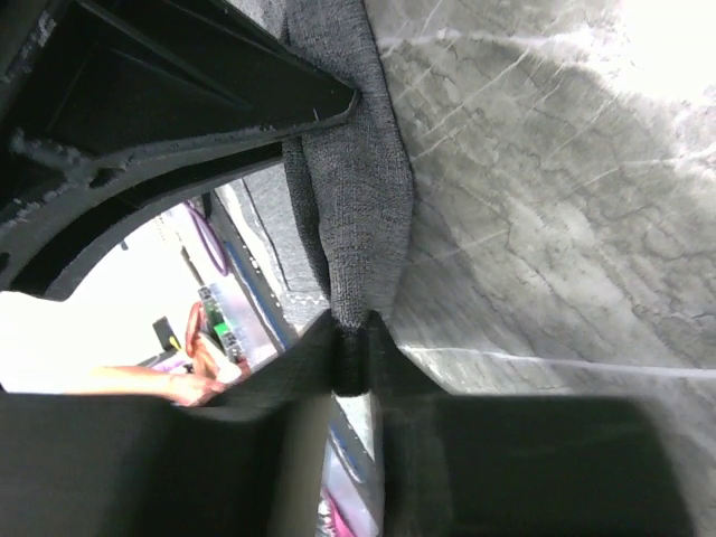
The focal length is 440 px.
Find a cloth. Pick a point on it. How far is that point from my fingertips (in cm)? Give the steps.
Where the fingertips would meet: at (351, 320), depth ~ 14.9 cm
Cloth: at (349, 173), depth ~ 14.4 cm
Forward = object depth - fingertip depth = 14.4 - 14.9 = -0.5 cm
Right of the fingertips ~ 0.0 cm
Down from the fingertips ~ -4.9 cm
Straight-line distance = sqrt(forward**2 + right**2 + down**2) = sqrt((-0.5)**2 + 0.0**2 + (-4.9)**2) = 4.9 cm
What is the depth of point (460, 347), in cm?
17.5
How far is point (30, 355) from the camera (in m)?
2.479
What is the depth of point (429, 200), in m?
0.152
